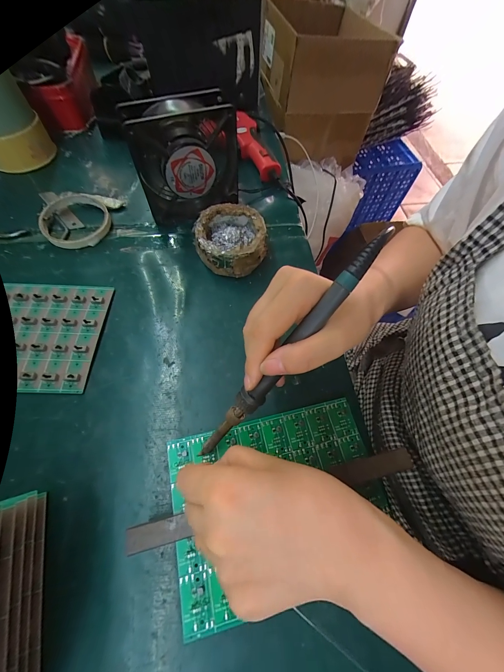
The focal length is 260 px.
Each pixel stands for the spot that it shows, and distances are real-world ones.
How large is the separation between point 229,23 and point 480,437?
586 mm

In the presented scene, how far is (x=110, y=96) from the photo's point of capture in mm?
389

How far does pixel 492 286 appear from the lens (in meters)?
0.163

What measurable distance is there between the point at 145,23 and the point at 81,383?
551 millimetres

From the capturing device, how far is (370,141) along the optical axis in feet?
3.093

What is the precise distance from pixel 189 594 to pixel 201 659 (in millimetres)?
40

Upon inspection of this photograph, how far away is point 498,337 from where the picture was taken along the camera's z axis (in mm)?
157

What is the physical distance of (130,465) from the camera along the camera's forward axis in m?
0.226

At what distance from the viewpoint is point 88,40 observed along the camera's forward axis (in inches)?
20.57

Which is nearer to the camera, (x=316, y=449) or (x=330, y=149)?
(x=316, y=449)

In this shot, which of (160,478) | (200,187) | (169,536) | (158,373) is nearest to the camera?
(169,536)

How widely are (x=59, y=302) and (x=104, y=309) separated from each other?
4.9cm

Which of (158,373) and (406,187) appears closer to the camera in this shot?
(158,373)

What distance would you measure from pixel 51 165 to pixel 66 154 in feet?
0.111

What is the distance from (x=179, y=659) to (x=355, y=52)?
44.15 inches

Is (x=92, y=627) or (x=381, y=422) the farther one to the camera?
(x=381, y=422)

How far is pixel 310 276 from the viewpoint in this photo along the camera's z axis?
0.539ft

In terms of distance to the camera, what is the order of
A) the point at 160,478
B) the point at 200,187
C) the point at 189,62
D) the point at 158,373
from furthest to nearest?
the point at 189,62, the point at 200,187, the point at 158,373, the point at 160,478

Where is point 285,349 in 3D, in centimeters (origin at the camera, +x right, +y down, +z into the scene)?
(2.1, 0.9, 16.3)

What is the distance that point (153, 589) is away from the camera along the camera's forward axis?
190mm

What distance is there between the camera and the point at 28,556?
18.6cm

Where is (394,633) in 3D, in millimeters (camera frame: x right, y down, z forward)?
(72, 150, 131)

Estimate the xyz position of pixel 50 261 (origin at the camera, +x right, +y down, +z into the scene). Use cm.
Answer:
(-24.8, -9.2, 31.8)
